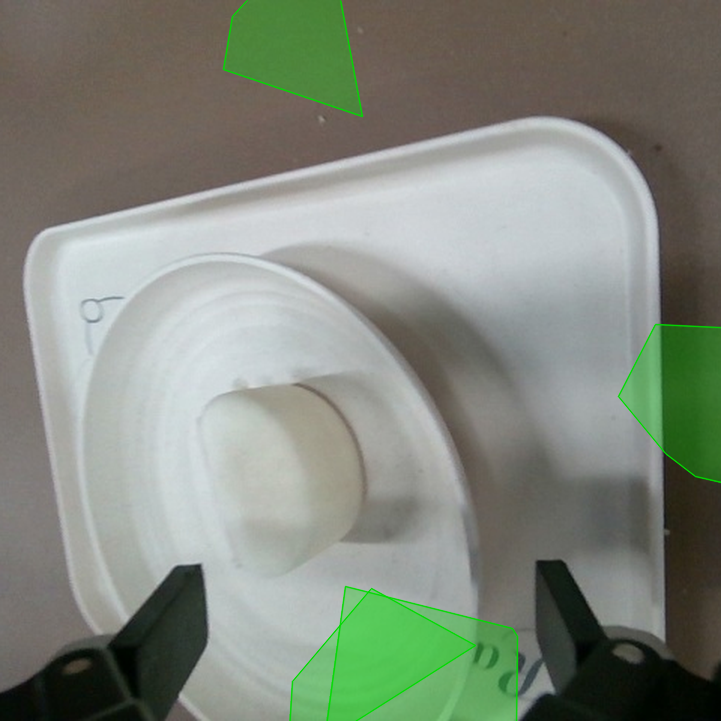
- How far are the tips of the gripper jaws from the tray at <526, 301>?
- 9.1 centimeters.
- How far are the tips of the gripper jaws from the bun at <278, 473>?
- 4.3 centimeters.
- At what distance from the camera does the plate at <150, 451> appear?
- 27.4 centimeters.
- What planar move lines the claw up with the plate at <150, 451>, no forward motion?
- Left: 11.0 centimeters; up: 0.5 centimeters.
